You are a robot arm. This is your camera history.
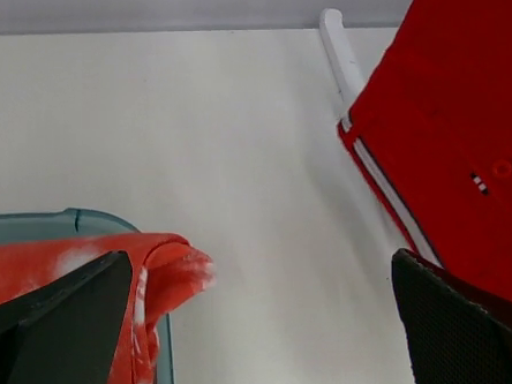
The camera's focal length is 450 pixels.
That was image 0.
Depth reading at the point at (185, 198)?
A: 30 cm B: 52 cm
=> B
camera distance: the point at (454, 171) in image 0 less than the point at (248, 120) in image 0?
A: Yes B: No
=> A
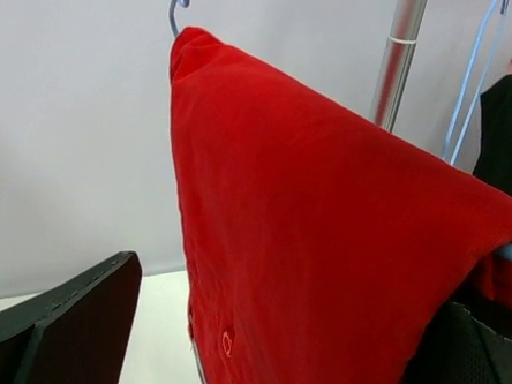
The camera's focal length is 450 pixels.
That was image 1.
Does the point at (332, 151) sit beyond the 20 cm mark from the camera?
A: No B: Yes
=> A
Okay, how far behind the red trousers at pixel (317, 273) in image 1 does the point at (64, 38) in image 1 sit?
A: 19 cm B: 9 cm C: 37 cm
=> C
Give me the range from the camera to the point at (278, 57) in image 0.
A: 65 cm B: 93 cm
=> A
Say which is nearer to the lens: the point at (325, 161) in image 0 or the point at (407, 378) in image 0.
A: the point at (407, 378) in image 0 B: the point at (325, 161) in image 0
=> A
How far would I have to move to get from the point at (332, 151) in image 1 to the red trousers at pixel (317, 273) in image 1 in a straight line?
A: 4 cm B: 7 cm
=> A
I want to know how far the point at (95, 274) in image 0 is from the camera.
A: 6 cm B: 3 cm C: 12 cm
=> C
